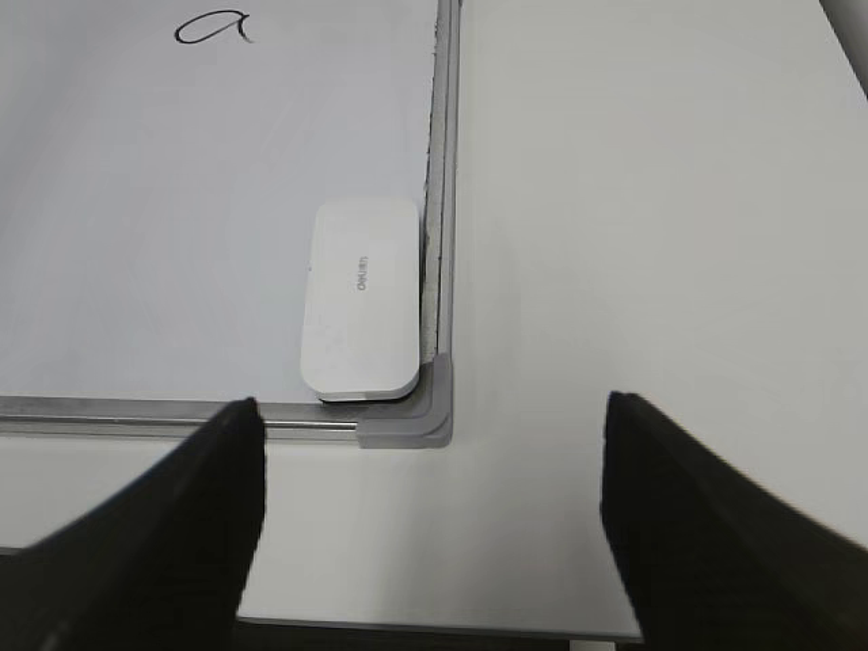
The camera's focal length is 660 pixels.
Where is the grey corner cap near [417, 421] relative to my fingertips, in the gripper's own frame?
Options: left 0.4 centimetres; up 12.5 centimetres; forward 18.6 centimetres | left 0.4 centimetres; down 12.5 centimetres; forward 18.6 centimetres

left 0.4 centimetres; down 12.5 centimetres; forward 18.6 centimetres

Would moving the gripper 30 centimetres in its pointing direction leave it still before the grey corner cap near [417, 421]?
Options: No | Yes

No

